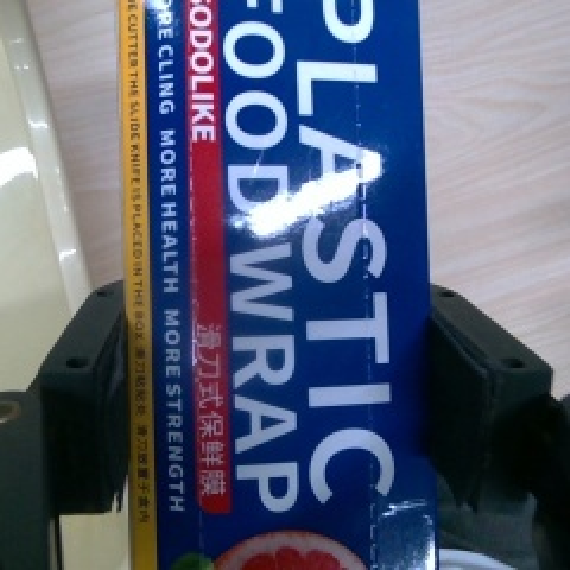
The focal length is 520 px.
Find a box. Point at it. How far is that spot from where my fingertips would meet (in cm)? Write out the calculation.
Where the fingertips would meet: at (262, 319), depth ≈ 11.4 cm
Box: at (271, 143), depth ≈ 8.8 cm
Forward = object depth - fingertip depth = 8.8 - 11.4 = -2.6 cm
Right of the fingertips ≈ -0.1 cm
Down from the fingertips ≈ -3.2 cm
Straight-line distance = sqrt(forward^2 + right^2 + down^2) = sqrt((-2.6)^2 + (-0.1)^2 + (-3.2)^2) = 4.1 cm
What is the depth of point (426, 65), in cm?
37.1
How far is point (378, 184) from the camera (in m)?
0.090
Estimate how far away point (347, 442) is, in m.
0.086
